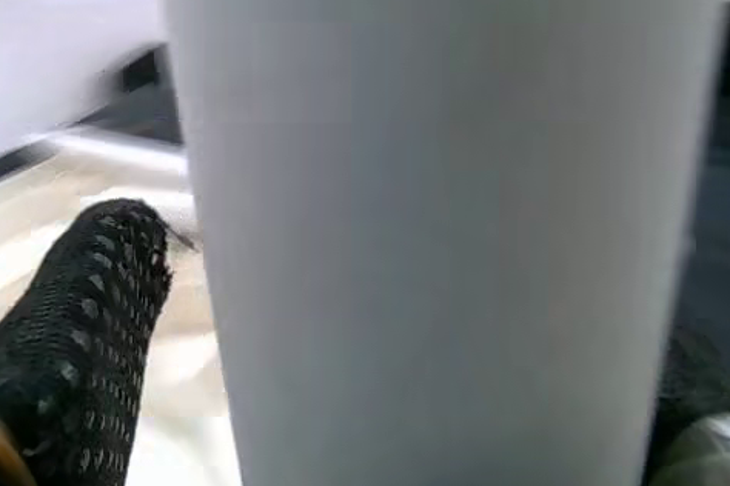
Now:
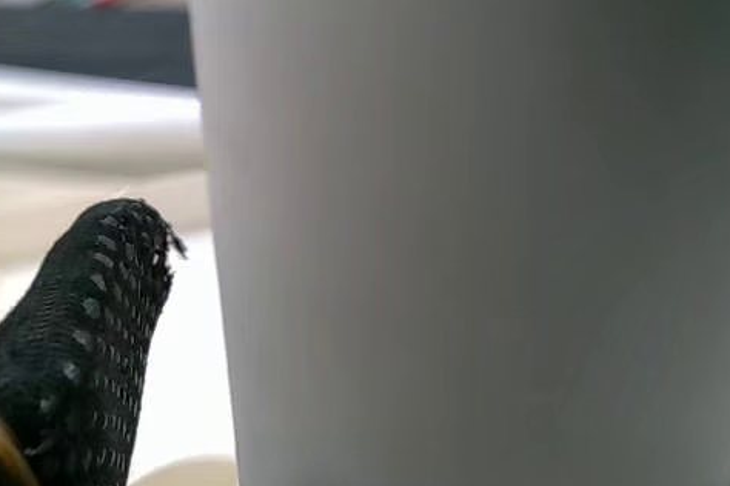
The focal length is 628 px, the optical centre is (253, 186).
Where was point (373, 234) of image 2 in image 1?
out of view
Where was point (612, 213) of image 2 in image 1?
out of view
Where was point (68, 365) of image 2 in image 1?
on the gripper
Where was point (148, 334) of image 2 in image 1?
on the gripper
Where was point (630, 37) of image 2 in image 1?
out of view
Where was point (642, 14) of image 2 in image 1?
out of view
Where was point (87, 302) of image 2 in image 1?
on the gripper
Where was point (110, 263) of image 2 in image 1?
on the gripper
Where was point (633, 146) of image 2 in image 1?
out of view
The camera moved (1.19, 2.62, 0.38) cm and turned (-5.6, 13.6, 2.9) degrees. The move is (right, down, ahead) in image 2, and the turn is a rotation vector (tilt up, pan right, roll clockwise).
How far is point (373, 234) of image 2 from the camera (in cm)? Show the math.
Same point in image 1: out of view, so can't triangulate
Depth by eye ≈ 6.2 cm
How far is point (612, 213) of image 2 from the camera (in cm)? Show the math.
Same point in image 1: out of view, so can't triangulate
Depth by eye ≈ 5.7 cm
